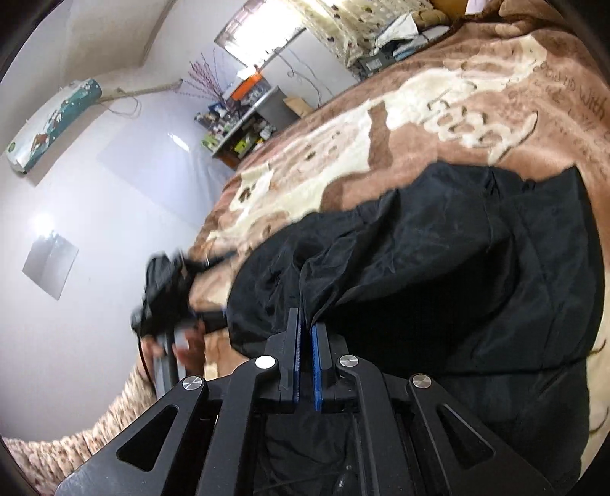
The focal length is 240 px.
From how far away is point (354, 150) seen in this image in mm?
531

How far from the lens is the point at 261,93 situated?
1560 millimetres

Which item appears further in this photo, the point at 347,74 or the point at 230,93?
the point at 230,93

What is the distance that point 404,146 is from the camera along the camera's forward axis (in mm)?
400

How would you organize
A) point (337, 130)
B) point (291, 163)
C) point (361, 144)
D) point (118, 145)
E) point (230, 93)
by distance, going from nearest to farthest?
point (361, 144) < point (337, 130) < point (291, 163) < point (118, 145) < point (230, 93)

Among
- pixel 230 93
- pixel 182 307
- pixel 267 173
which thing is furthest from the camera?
pixel 230 93

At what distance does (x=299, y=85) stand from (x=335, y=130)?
1304 millimetres

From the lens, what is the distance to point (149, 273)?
0.869 feet

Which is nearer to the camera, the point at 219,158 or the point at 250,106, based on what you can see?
the point at 250,106

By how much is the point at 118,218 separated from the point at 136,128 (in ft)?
2.701

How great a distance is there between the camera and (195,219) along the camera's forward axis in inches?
67.60

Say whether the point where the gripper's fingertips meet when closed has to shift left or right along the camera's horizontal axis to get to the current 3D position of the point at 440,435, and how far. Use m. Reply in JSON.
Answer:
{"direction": "right", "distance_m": 0.036}

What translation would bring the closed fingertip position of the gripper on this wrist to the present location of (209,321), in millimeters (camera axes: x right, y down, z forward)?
(-132, 53, 173)

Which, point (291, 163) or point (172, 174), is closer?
point (291, 163)

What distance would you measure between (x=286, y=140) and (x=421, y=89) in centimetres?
68.0

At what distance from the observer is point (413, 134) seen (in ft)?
1.307

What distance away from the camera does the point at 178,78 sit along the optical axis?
1.562 meters

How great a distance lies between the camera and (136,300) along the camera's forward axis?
1.253 metres

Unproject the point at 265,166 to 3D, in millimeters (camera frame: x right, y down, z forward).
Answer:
(-165, -388, 964)

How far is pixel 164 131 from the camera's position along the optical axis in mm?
1577

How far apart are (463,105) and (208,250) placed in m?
0.921

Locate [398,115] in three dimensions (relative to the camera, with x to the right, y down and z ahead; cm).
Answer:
(23.7, -35.2, 47.7)

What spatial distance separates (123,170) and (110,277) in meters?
0.796

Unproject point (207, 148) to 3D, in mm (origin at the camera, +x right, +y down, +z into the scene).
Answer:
(-868, -983, 1858)

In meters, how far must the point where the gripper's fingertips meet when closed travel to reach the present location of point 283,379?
0.054

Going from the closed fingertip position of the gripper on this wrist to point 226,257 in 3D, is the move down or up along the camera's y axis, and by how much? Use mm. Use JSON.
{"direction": "up", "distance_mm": 36}

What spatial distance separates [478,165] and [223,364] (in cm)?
60.7
